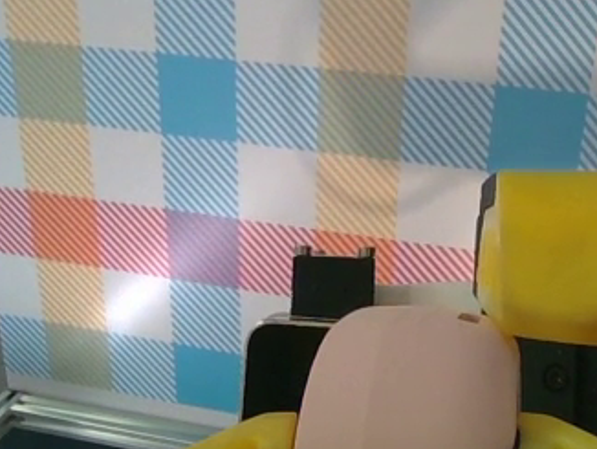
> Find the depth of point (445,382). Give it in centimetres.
around 8.7 cm
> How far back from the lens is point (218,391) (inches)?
around 35.9 in
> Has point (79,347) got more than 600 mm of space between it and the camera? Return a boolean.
true
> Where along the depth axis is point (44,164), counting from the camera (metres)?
around 0.867 m
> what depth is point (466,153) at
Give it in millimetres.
around 697 mm
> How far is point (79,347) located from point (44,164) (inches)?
around 9.6 in
